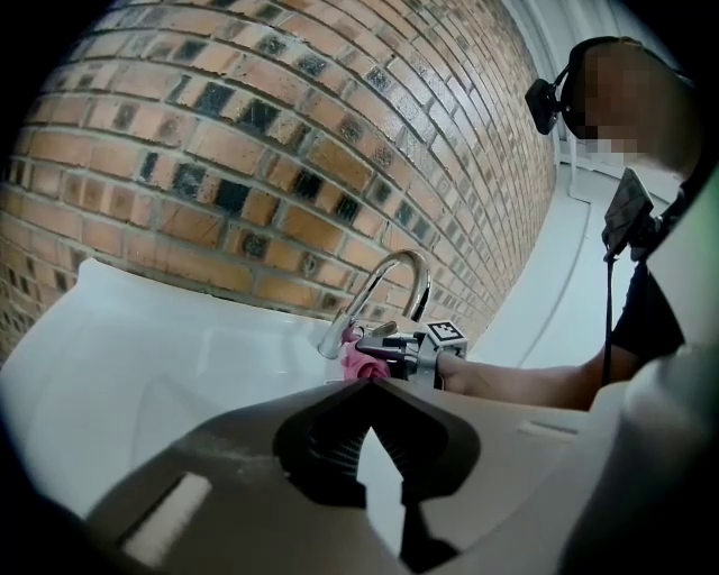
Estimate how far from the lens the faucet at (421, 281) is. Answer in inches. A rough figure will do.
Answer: 8 inches
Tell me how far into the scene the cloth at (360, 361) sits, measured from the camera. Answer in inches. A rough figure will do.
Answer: 10 inches
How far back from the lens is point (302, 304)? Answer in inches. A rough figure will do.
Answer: 13 inches
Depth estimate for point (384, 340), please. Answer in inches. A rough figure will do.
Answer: 11 inches
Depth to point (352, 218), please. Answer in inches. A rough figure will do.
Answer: 12 inches
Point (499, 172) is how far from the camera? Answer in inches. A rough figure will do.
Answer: 17 inches
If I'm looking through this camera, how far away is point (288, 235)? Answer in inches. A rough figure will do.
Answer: 10 inches
